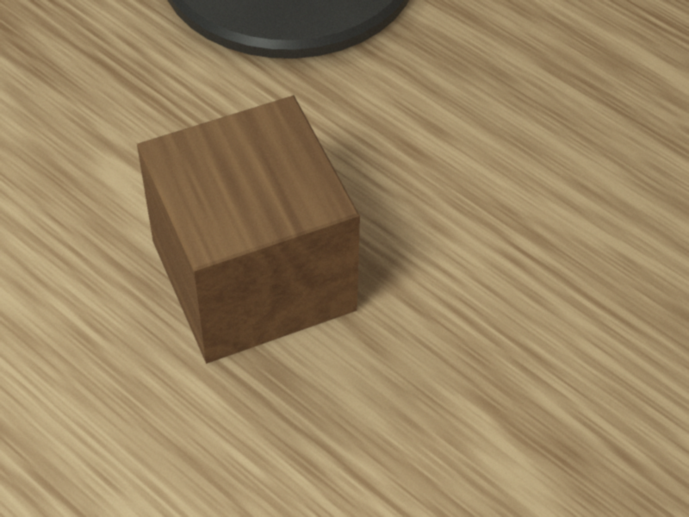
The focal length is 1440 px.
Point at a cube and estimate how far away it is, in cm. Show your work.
Pixel: (251, 227)
Endpoints: (217, 119), (292, 332)
Apparent span = √((292 - 217)² + (332 - 119)²) = 226 px
Real span ≈ 6.0 cm
Distance = focal length · real span / apparent span = 1440 · 6.0 / 226 = 38.2 cm
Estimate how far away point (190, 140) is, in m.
0.37
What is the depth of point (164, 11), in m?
0.46
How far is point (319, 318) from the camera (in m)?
0.39
